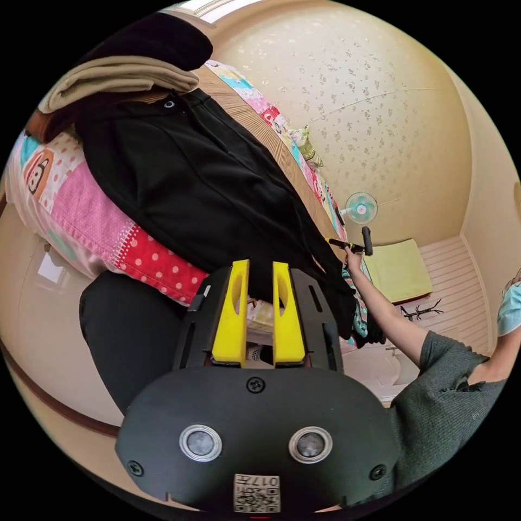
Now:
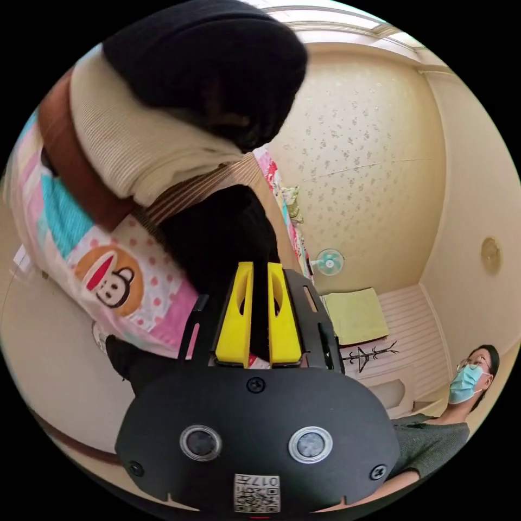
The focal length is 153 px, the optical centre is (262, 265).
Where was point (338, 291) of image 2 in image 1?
[375, 244]
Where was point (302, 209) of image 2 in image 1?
[319, 151]
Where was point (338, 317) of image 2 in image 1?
[378, 272]
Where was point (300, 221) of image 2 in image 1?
[319, 164]
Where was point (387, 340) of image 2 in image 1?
[431, 298]
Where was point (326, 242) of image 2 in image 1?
[355, 186]
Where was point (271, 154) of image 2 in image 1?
[268, 99]
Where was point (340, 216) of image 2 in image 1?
[364, 155]
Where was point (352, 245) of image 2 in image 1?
[384, 188]
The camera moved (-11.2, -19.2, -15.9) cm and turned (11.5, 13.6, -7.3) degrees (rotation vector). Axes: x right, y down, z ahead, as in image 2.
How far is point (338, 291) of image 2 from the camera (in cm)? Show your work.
Same point in image 1: (375, 244)
Lens distortion: too large to triangulate
Depth by eye ≈ 321.6 cm
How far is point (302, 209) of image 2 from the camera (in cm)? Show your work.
Same point in image 1: (319, 151)
Lens distortion: too large to triangulate
Depth by eye ≈ 204.1 cm
